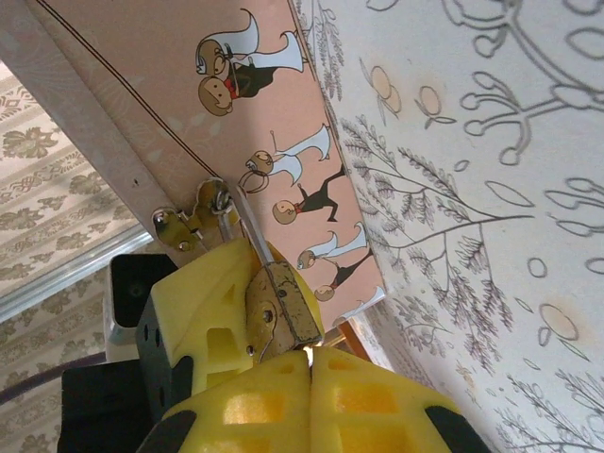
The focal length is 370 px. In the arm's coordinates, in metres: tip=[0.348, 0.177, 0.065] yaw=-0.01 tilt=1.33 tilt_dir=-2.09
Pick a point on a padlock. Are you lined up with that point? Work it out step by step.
Padlock: at (284, 304)
Where the gripper would land if lowered straight down: (485, 270)
Gap right in the image ≈ -0.017 m
Gap up in the image ≈ -0.008 m
Image right, in the arm's axes = (cos(yaw), sin(yaw)) = (cos(-0.01), sin(-0.01)) = (1.000, -0.010)
Image up, in the arm's axes = (-sin(yaw), cos(yaw)) = (0.010, 1.000)
Move = gap right × image right + gap up × image up = -0.017 × (1.000, -0.010) + (-0.008) × (0.010, 1.000) = (-0.017, -0.008) m
Target = tip + move = (0.348, 0.177) + (-0.017, -0.008) = (0.331, 0.169) m
Length of the move = √((-0.017)² + (-0.008)²) = 0.019 m
Lined up (within 0.02 m)? 0.019 < 0.02, so yes
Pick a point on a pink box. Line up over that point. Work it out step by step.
Pink box: at (189, 104)
Where the gripper would land if lowered straight down: (485, 270)
Gap right in the image ≈ -0.089 m
Gap up in the image ≈ -0.020 m (as if seen from straight overhead; perspective puts the point's pixel above the landing spot)
Image right, in the arm's axes = (cos(yaw), sin(yaw)) = (cos(-0.01), sin(-0.01)) = (1.000, -0.010)
Image up, in the arm's axes = (-sin(yaw), cos(yaw)) = (0.010, 1.000)
Move = gap right × image right + gap up × image up = -0.089 × (1.000, -0.010) + (-0.020) × (0.010, 1.000) = (-0.089, -0.019) m
Target = tip + move = (0.348, 0.177) + (-0.089, -0.019) = (0.259, 0.158) m
Length of the move = √((-0.089)² + (-0.019)²) = 0.091 m
Lined up to begin with (within 0.02 m)? 0.091 ≥ 0.02, so no
